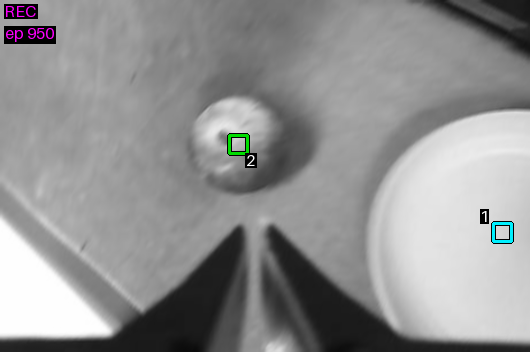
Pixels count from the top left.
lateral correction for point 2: left by 0.013 m
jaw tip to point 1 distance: 0.290 m
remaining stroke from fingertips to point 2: 0.227 m
